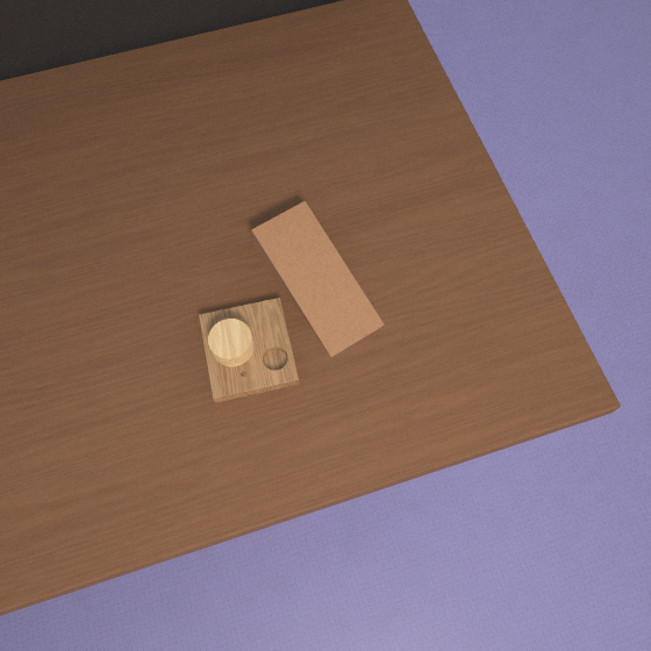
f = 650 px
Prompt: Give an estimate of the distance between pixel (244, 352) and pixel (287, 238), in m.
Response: 0.149

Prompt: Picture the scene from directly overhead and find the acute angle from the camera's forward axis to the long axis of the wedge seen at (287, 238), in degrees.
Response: 32

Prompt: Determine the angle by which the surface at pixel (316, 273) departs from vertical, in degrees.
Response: 76

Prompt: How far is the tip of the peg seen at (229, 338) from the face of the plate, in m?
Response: 0.024

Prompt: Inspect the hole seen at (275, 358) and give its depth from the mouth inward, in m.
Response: 0.010

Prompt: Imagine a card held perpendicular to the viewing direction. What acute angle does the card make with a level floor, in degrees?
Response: 24

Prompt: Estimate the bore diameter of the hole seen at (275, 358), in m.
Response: 0.028

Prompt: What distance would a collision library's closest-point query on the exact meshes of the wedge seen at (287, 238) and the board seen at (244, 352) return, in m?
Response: 0.013

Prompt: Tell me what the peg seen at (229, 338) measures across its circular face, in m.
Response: 0.046

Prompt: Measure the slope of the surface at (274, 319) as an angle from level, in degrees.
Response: 0

